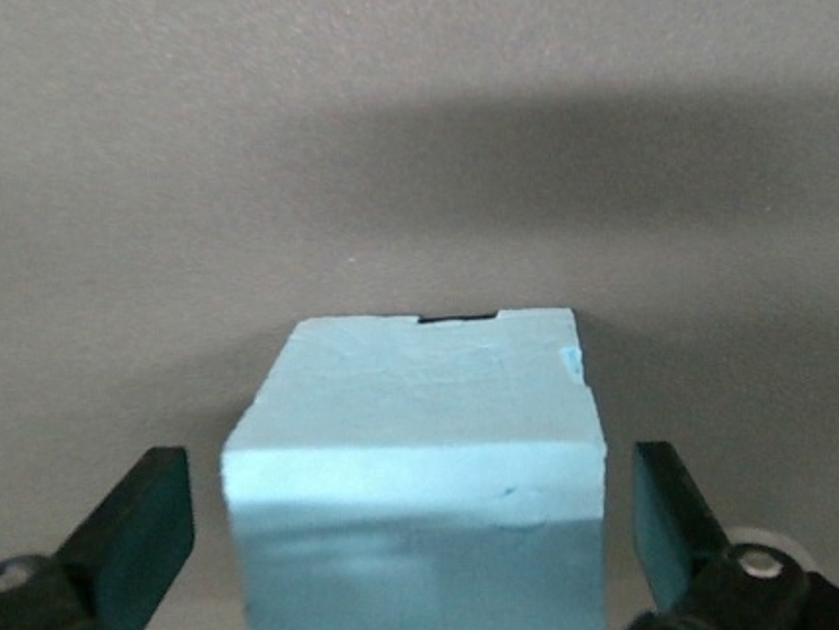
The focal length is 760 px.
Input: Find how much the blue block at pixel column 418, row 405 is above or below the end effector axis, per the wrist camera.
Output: 0.03 metres up.
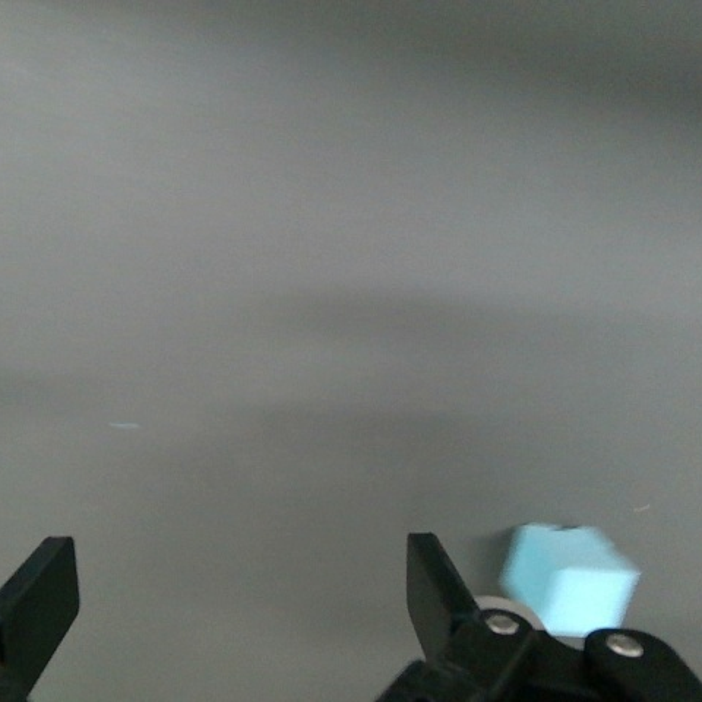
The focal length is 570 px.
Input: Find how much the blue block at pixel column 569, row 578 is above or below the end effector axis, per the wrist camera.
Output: 0.12 metres down.
